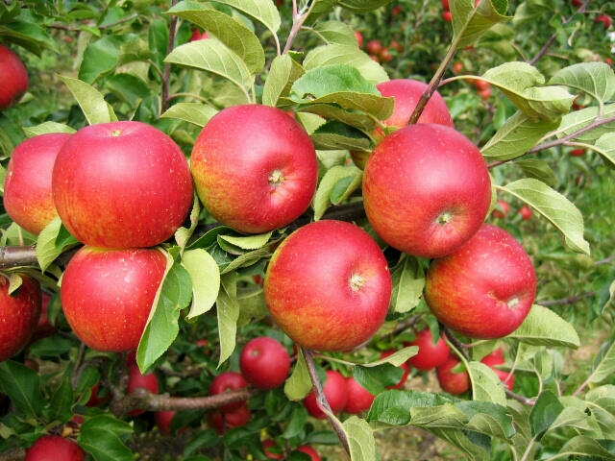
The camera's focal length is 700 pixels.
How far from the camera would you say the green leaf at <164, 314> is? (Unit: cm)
37.6 cm

